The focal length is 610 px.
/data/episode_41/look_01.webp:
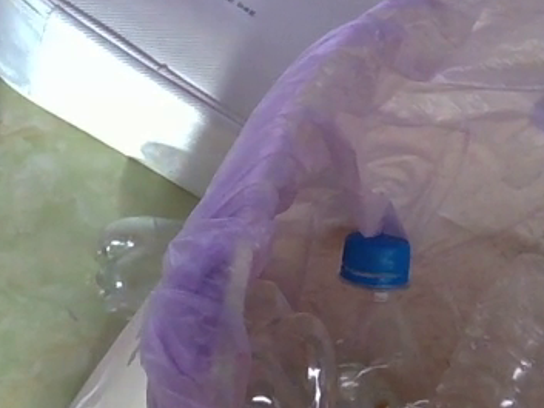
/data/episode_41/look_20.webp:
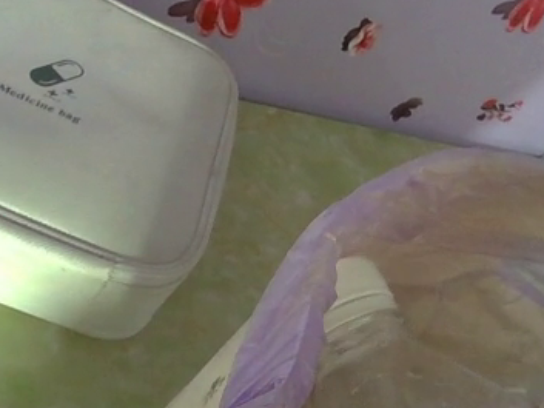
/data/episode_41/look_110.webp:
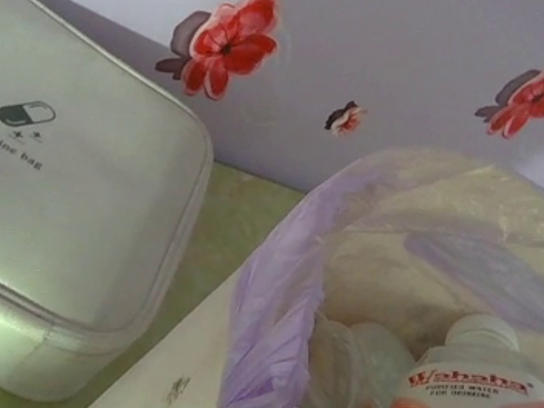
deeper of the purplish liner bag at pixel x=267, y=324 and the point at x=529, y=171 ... The point at x=529, y=171
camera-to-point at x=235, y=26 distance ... 512 millimeters
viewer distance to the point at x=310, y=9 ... 511 millimeters
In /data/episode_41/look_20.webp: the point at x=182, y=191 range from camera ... 393 millimeters
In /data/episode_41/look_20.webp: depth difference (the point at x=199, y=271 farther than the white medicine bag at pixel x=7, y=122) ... 127 millimeters
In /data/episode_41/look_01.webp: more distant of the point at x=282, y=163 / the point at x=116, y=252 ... The point at x=116, y=252
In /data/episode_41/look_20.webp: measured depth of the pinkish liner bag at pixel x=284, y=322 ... 98 millimeters
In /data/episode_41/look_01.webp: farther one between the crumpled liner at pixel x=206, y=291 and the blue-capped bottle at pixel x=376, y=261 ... The blue-capped bottle
